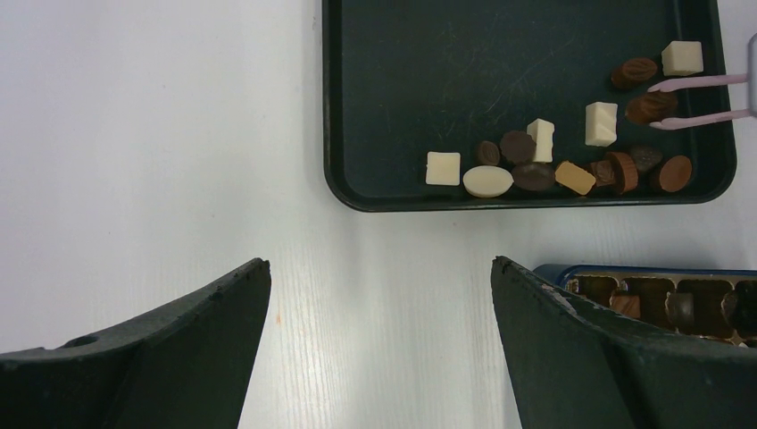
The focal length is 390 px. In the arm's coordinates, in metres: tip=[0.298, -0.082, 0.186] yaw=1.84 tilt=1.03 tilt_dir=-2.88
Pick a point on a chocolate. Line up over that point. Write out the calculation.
Chocolate: pixel (535, 173)
Where the gripper would land: (379, 268)
Error right in the image ~ 0.129 m
Error up in the image ~ 0.075 m
Image right, in the arm's axes = (cos(yaw), sin(yaw)) = (cos(1.84), sin(1.84)) = (-0.266, 0.964)
Image up, in the arm's axes = (-sin(yaw), cos(yaw)) = (-0.964, -0.266)
Move = error right * image right + error up * image up = 0.129 * (-0.266, 0.964) + 0.075 * (-0.964, -0.266) = (-0.107, 0.104) m
Target = tip + move = (0.298, -0.082) + (-0.107, 0.104) = (0.191, 0.022) m
Length of the move = sqrt((-0.107)**2 + 0.104**2) = 0.149 m
Lined up to begin with (within 0.02 m)? 0.149 >= 0.02, so no
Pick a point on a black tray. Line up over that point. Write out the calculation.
Black tray: pixel (448, 71)
Where the gripper would land: (379, 268)
Error right in the image ~ 0.064 m
Error up in the image ~ 0.174 m
Image right, in the arm's axes = (cos(yaw), sin(yaw)) = (cos(1.84), sin(1.84)) = (-0.266, 0.964)
Image up, in the arm's axes = (-sin(yaw), cos(yaw)) = (-0.964, -0.266)
Move = error right * image right + error up * image up = 0.064 * (-0.266, 0.964) + 0.174 * (-0.964, -0.266) = (-0.185, 0.015) m
Target = tip + move = (0.298, -0.082) + (-0.185, 0.015) = (0.113, -0.067) m
Length of the move = sqrt((-0.185)**2 + 0.015**2) = 0.186 m
Lined up to begin with (within 0.02 m)? 0.186 >= 0.02, so no
